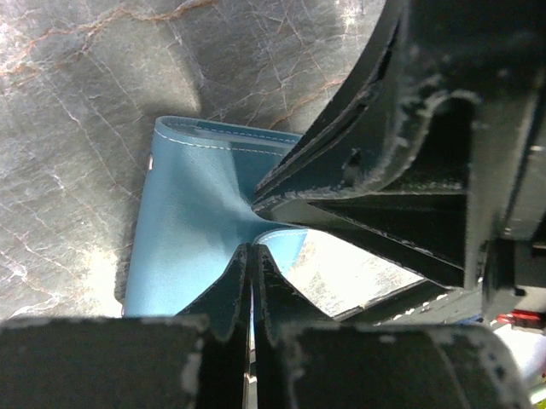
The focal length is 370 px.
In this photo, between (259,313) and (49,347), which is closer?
(49,347)

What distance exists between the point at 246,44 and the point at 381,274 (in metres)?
0.184

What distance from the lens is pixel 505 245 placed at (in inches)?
2.78

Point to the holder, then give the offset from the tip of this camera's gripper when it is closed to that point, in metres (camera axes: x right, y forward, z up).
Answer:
[184,213], offset (-0.026, -0.009, 0.016)

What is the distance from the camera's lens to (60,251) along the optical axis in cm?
14.5

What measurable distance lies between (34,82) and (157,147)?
0.137ft

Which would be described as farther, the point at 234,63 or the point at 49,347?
the point at 234,63

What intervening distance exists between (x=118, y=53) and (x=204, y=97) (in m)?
0.032

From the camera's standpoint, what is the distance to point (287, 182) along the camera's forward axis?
0.380ft

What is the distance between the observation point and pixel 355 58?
0.154 metres

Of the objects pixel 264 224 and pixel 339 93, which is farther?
pixel 264 224

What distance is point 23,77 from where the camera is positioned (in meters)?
0.108

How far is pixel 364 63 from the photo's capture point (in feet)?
0.288

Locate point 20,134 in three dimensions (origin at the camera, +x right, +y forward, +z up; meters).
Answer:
(-0.082, 0.116, 0.023)

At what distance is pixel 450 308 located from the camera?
0.337 m

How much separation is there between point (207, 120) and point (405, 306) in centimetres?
23.8

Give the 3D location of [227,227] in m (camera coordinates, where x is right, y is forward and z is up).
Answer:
(-0.019, 0.149, -0.009)

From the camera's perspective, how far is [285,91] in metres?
0.149
